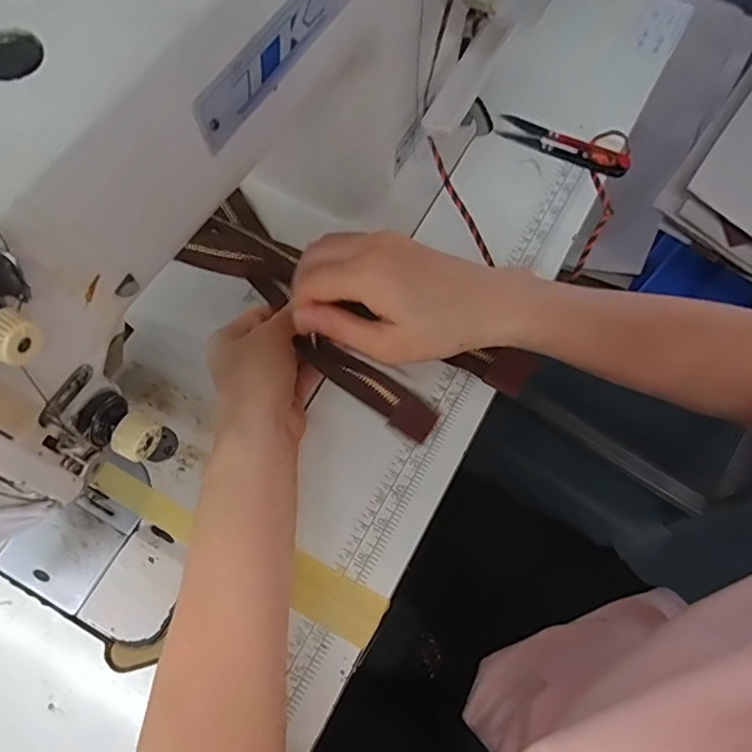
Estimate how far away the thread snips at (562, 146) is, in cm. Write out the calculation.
Edges: (498, 118), (630, 157)
Real size ≈ 10.7 cm
Apparent size = √((630 − 498)² + (157 − 118)²) = 138 px
Focal length ≈ 550 px
Depth = focal length × real size / apparent size = 550 × 10.7 / 138 = 42.6 cm
